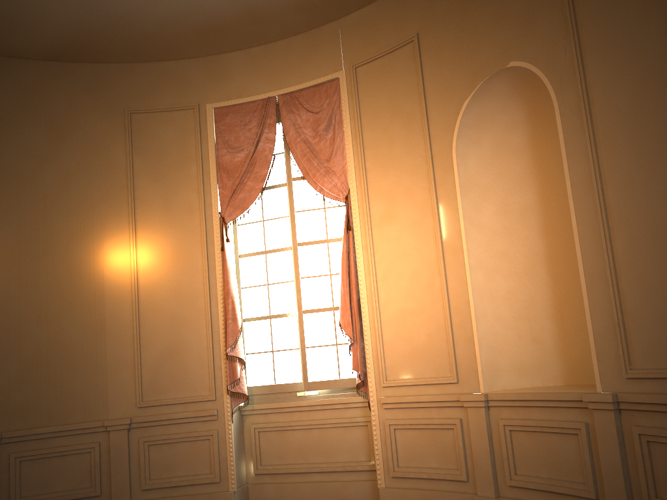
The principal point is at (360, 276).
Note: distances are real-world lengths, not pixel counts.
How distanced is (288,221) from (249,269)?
60 centimetres

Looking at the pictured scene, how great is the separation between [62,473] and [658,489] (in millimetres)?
4572

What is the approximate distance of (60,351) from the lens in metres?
5.09

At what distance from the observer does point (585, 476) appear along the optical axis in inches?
138

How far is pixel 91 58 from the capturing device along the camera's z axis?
5.48 m

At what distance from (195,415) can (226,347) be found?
0.66 meters

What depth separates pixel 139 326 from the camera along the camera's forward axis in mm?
5263

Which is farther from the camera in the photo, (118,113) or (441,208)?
(118,113)

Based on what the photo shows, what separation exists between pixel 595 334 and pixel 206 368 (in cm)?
335

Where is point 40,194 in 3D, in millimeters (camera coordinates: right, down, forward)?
(-2899, -741, 5241)

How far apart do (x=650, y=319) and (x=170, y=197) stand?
4.21 metres

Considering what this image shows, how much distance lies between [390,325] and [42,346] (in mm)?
3050

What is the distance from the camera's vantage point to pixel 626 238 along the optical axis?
3.22 meters

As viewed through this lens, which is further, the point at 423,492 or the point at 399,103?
the point at 399,103

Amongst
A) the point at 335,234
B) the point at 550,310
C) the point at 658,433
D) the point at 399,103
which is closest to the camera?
the point at 658,433

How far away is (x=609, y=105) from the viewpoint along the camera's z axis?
130 inches

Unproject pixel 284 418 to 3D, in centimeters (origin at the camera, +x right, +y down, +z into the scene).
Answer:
(-69, 130, 528)

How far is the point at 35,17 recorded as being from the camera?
480 centimetres

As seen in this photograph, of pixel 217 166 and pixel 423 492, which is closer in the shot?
pixel 423 492

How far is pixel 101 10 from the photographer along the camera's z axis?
4.79 meters

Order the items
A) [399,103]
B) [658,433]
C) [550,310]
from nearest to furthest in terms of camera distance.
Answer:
[658,433], [550,310], [399,103]

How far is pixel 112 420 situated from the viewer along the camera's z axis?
5.03 m

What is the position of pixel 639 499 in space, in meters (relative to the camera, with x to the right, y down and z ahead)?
(1.54, 1.23, 3.19)
